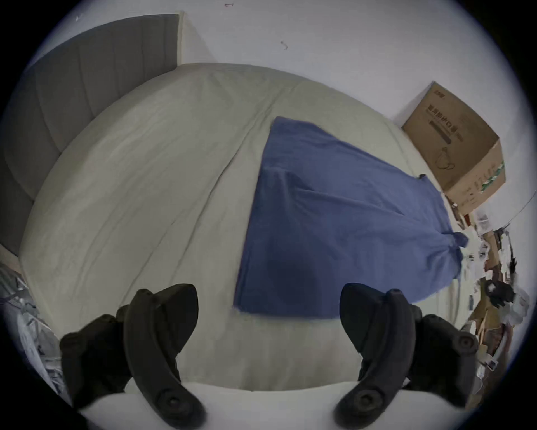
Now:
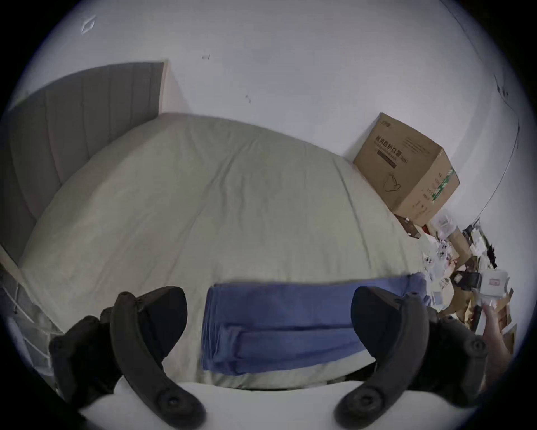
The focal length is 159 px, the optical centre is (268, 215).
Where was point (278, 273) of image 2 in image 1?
[354, 269]
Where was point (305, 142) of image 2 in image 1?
[352, 98]
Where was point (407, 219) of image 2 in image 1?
[454, 205]
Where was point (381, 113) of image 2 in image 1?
[433, 82]
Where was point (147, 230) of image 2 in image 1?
[145, 195]
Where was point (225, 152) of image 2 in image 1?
[262, 93]
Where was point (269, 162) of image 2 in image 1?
[320, 110]
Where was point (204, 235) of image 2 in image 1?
[238, 202]
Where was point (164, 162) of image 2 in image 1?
[180, 105]
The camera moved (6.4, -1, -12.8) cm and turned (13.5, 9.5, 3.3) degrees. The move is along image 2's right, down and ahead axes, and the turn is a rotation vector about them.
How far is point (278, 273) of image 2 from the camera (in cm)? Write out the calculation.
In image 1: (354, 269)
Lens distortion: too large to triangulate
Depth by eye: about 29.9 cm
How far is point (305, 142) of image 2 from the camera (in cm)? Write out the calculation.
In image 1: (352, 98)
Lens distortion: too large to triangulate
Depth by eye: about 101.4 cm
